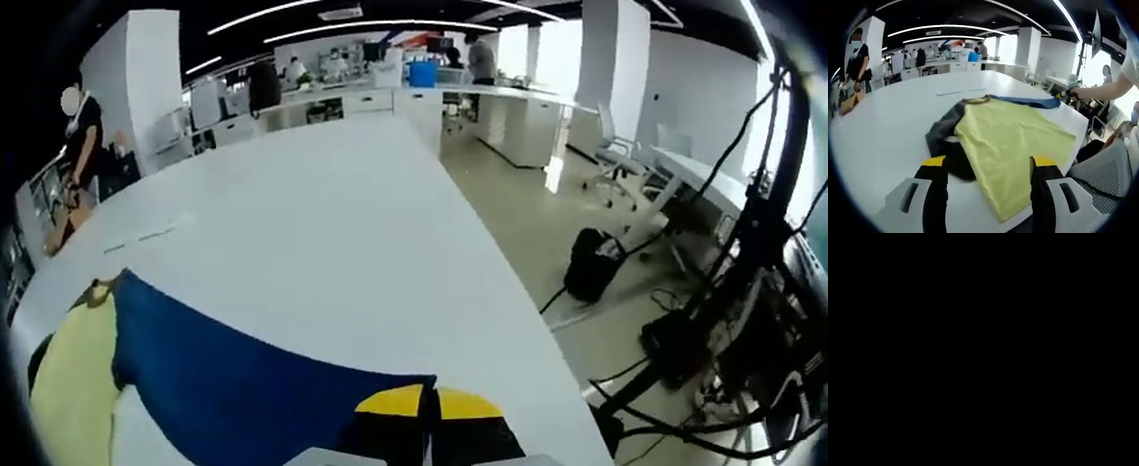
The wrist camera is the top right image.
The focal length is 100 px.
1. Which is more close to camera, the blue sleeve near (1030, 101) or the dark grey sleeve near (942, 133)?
the dark grey sleeve
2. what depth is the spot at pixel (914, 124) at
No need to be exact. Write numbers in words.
twenty-nine centimetres
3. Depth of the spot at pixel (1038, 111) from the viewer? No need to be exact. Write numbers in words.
forty-two centimetres
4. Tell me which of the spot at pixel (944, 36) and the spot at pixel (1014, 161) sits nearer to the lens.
the spot at pixel (1014, 161)
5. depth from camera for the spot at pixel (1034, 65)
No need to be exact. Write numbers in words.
three hundred sixty-nine centimetres
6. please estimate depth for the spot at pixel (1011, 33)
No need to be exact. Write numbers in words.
four hundred thirteen centimetres
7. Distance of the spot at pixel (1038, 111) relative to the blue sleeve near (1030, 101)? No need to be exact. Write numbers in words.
seven centimetres
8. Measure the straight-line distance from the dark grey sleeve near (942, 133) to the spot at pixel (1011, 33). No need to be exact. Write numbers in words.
six hundred one centimetres
